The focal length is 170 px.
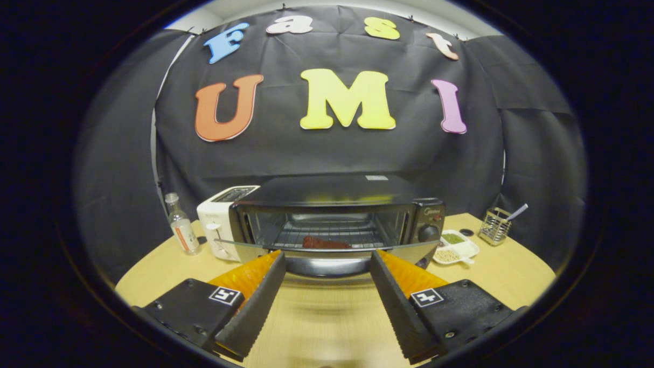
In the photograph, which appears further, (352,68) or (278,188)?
(352,68)

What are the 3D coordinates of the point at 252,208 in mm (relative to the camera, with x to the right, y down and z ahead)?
(-108, 40, 234)

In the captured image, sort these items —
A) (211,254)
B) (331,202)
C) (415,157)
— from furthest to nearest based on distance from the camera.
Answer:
1. (415,157)
2. (211,254)
3. (331,202)

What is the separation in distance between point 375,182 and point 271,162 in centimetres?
37.2

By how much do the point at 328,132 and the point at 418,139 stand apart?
34.2cm

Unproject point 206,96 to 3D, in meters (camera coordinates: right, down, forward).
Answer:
(-0.506, -0.418, 0.485)

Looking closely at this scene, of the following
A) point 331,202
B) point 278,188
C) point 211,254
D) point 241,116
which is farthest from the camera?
point 241,116

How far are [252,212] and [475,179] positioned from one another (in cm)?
92.3

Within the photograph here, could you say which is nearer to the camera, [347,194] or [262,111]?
[347,194]

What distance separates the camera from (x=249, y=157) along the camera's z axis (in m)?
0.56

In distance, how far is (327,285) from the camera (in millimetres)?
282

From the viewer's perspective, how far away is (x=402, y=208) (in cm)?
22.1

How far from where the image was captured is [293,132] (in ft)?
1.84

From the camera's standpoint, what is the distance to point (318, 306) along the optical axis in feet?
0.74

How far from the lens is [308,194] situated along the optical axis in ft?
0.91

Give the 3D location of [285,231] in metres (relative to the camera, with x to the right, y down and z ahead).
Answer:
(-0.102, 0.135, 0.405)

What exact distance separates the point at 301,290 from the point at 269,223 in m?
0.17

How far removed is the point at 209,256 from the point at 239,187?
0.818 feet

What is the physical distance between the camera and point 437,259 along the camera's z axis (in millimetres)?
301

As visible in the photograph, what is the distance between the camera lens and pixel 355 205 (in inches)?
8.84

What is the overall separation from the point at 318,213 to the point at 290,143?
408 millimetres

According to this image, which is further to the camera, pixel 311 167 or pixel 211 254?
pixel 311 167

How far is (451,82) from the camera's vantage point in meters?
0.52
